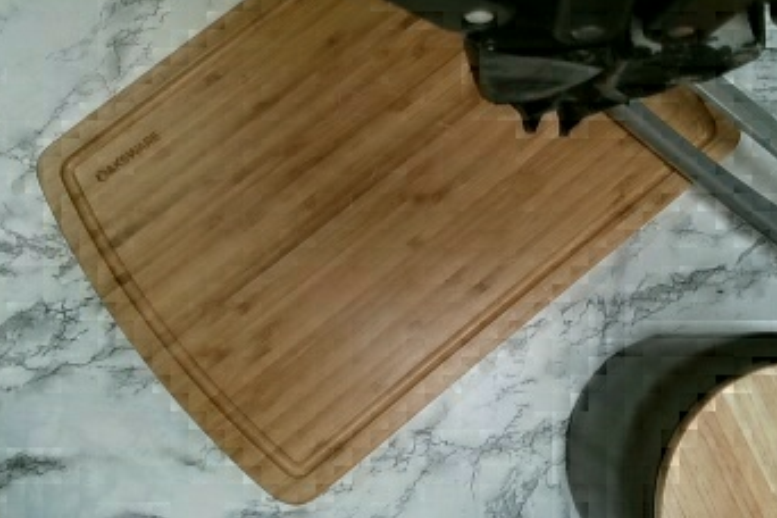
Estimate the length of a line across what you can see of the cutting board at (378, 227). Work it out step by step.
Real size: about 29.7 cm
Endpoints: (211, 27), (483, 353)
Size in the image = sqrt((483 - 211)^2 + (353 - 27)^2) = 425 px
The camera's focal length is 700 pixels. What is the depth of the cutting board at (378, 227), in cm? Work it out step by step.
Depth = focal length * real size / size in the image = 700 * 29.7 / 425 = 48.9 cm
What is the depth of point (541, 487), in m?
0.466
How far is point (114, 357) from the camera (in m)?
0.468
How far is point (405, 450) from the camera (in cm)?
46.8
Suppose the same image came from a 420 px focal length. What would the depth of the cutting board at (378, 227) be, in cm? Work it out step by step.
Depth = focal length * real size / size in the image = 420 * 29.7 / 425 = 29.4 cm
